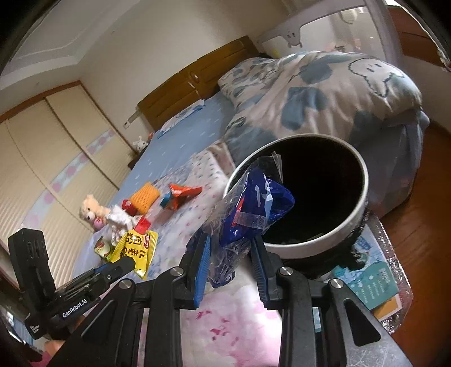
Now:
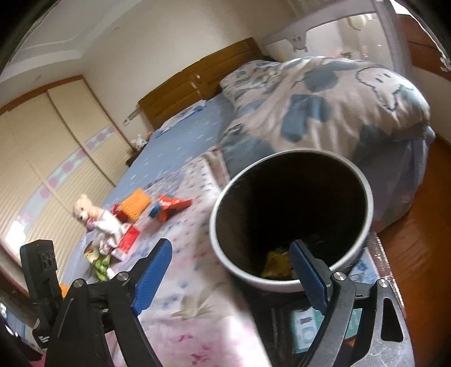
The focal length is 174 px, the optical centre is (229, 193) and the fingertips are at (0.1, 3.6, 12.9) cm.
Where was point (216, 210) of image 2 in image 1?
[227, 193]
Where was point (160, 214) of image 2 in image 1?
[171, 202]
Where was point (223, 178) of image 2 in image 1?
[230, 166]
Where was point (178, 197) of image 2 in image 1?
[188, 186]
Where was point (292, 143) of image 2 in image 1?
[292, 131]
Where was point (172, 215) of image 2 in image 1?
[183, 203]
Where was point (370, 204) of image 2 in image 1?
[366, 180]
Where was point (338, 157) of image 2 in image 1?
[336, 139]
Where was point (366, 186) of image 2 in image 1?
[362, 164]
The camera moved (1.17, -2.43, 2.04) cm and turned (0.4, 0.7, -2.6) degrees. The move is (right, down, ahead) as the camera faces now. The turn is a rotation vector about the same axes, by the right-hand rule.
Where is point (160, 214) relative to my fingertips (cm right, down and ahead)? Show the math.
Match in image 1: (171, 202)
Lens distortion: too large to triangulate
Depth by eye ≈ 30.2 cm
Right of the camera ≈ -12.8 cm
Down from the camera ≈ 3.8 cm
From the fingertips = (right, down, depth) - fingertips = (-12.8, 3.8, 30.2) - (0.1, 3.6, 12.9) = (-12.9, 0.2, 17.3) cm
Is that point where the fingertips would close? no
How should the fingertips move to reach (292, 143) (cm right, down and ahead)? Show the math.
Match in image 1: (292, 131)
Lens distortion: small
Corrected for the turn = (292, 131) rotated by (-0.4, -0.7, 2.6) degrees = (292, 135)
Parallax in y = 135 - 143 = -8 px, too small to triangulate
Depth by eye ≈ 28.4 cm
Right of the camera ≈ 11.2 cm
Down from the camera ≈ -8.8 cm
From the fingertips = (right, down, depth) - fingertips = (11.2, -8.8, 28.4) - (0.1, 3.6, 12.9) = (11.1, -12.4, 15.5) cm
Is that point where the fingertips would close? no
